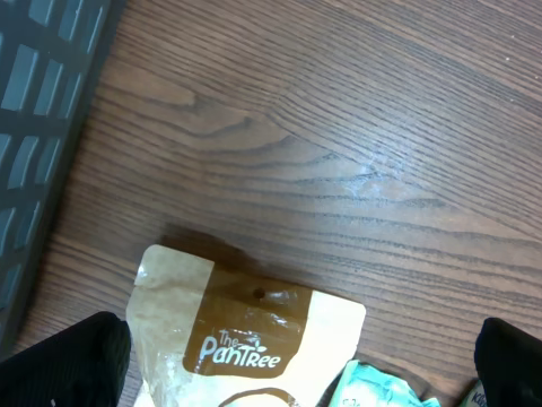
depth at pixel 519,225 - 25.2 centimetres
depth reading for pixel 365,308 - 26.0 centimetres
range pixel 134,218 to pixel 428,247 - 20.6 centimetres
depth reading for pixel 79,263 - 25.9 centimetres
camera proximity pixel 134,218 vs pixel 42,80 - pixel 42,80
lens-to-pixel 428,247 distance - 25.5 centimetres
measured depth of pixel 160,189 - 25.3 centimetres
